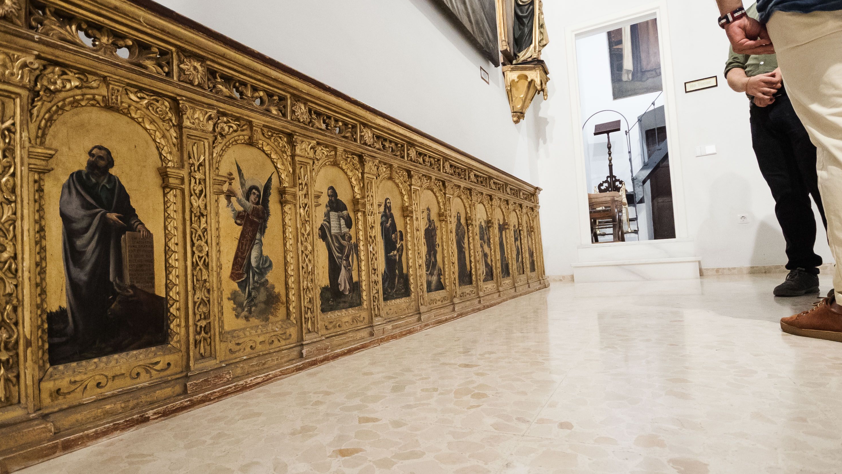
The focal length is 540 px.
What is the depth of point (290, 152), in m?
1.724
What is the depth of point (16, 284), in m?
1.034
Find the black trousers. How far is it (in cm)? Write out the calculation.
Position in the image: (788, 178)
Endpoints: (772, 102), (809, 271)
Apparent span = √((809 − 772)² + (271 − 102)²) = 173 px
Actual span ≈ 78.6 cm
Depth = focal length × actual span ÷ apparent span = 540 × 78.6 ÷ 173 = 245.3 cm
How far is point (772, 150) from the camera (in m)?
2.436
